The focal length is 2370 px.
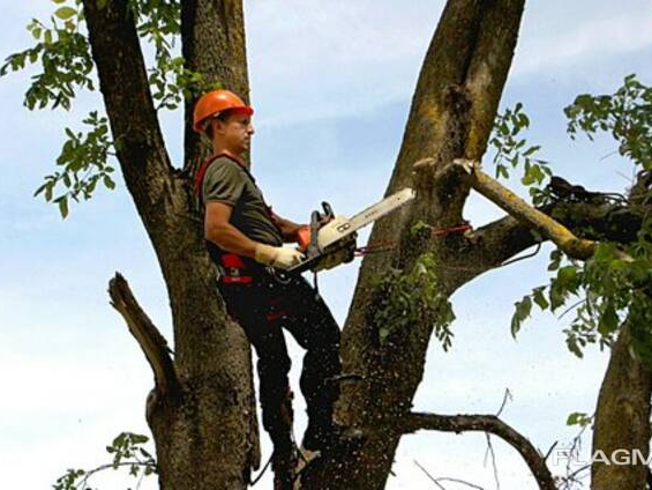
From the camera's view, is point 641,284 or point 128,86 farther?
point 128,86

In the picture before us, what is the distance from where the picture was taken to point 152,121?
429 inches

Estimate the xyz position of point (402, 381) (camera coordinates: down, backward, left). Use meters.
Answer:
(0.62, -10.76, -0.35)

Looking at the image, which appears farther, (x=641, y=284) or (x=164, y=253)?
(x=164, y=253)

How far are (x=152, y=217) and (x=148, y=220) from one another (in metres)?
0.06

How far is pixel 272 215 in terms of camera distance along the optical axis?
1034cm

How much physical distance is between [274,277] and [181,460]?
4.04ft

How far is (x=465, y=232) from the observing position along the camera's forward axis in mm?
11595

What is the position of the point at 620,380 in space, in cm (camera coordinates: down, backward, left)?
(73, -1282, -159)

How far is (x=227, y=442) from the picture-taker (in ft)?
34.8

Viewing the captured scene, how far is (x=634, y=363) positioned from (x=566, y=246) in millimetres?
2826

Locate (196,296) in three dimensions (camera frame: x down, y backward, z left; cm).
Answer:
(23, -1080, 59)

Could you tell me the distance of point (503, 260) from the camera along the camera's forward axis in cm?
1174

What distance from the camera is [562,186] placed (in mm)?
11594

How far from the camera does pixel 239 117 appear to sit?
1046cm

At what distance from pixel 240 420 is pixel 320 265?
3.83 ft

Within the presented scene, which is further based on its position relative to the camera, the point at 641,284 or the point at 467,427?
the point at 467,427

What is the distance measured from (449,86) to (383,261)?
1055 mm

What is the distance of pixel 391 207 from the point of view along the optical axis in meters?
9.97

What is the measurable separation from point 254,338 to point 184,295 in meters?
0.86

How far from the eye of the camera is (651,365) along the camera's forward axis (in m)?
8.58
